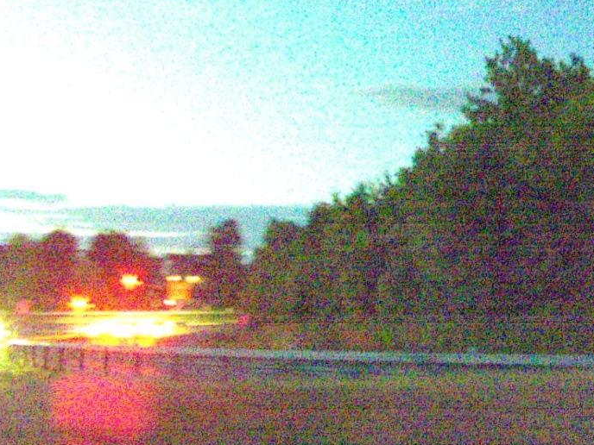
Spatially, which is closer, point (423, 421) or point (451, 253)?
point (423, 421)

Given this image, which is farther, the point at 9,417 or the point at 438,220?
the point at 438,220

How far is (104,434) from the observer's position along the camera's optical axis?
364 inches

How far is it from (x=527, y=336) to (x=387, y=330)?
12.5m

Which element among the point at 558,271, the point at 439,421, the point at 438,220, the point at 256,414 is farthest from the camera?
the point at 438,220

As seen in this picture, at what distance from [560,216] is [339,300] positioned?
24556 mm

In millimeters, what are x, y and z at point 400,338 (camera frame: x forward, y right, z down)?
(39551, 4832, 5206)

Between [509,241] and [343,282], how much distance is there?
2218 cm

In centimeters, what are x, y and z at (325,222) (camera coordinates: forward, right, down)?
(7902, 282, -2)

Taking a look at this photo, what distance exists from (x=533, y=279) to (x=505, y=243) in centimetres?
274

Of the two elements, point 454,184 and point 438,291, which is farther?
point 438,291

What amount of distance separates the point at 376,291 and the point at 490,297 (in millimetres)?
10500

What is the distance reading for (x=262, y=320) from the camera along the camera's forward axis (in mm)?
78268

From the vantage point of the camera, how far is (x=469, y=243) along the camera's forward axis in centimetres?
3349

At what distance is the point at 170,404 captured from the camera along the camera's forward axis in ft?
30.5

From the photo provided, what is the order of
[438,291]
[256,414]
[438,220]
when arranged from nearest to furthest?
[256,414] → [438,220] → [438,291]

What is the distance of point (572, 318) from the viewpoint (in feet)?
95.2

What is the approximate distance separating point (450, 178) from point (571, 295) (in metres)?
6.99

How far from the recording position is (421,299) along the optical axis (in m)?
40.3

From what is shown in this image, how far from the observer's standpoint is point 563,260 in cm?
3022

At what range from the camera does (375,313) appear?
153ft

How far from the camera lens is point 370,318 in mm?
47064

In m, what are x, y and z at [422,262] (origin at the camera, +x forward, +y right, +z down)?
(37.26, 5.52, 1.67)
